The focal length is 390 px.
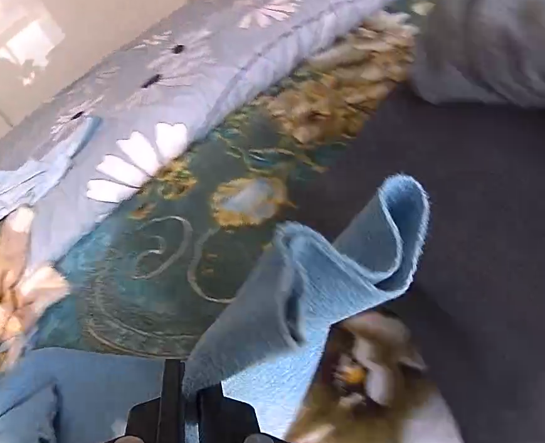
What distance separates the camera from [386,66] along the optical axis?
0.448 meters

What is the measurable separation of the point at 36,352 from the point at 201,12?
3.319 feet

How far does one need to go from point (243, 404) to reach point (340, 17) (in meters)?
0.590

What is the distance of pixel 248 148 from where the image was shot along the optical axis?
43.5 cm

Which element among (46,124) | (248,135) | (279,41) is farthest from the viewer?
(46,124)

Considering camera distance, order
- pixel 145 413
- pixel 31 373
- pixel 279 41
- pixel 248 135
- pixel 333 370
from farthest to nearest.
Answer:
pixel 279 41, pixel 248 135, pixel 31 373, pixel 333 370, pixel 145 413

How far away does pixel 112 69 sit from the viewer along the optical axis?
100.4cm

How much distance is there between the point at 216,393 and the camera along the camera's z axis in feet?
0.308

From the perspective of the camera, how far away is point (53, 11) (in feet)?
4.327

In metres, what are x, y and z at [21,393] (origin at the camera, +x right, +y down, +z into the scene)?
(-0.238, 0.165, 0.285)

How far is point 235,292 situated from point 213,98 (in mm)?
290

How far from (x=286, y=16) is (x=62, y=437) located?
59.8cm

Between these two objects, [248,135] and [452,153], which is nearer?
[452,153]

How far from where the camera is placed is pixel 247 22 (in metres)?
0.556

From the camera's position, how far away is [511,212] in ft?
0.456

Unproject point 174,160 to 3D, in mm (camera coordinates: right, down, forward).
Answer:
(-125, -80, 485)

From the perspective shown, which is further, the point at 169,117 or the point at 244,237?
the point at 169,117

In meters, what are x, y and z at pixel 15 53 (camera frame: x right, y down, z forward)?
(-1.055, -0.788, 1.292)

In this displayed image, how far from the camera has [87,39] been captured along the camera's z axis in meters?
1.466

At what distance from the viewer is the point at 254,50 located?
50.2cm

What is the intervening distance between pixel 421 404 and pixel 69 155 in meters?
0.530

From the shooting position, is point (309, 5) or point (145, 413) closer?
point (145, 413)

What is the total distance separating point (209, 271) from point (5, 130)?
1.605 metres
